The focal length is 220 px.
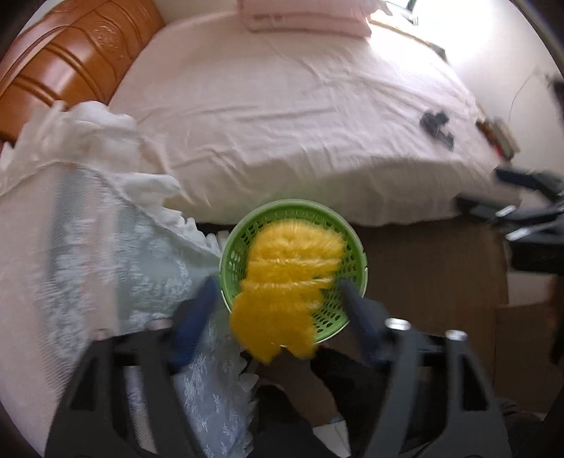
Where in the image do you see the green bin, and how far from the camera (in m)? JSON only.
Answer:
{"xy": [240, 243], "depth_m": 0.417}

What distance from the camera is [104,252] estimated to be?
145 millimetres

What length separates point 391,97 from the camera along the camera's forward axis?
576 mm

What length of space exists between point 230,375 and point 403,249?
0.876 metres

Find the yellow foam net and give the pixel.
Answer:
[289,282]

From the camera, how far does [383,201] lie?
0.532 metres

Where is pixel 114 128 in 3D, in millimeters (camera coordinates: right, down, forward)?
(-159, -99, 149)

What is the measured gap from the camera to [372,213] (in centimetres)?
58.1

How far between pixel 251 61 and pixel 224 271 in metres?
0.717

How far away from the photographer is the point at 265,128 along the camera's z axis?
49.6 centimetres

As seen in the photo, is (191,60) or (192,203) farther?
(191,60)

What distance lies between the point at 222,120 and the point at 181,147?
129mm

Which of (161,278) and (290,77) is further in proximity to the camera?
(290,77)

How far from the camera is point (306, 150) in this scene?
47.1cm

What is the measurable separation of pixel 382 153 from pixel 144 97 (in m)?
0.776

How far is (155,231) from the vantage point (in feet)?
0.796

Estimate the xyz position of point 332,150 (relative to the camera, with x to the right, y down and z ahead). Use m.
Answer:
(0.126, -0.184, 0.471)

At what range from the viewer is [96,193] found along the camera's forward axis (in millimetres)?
142

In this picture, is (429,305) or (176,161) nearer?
(176,161)
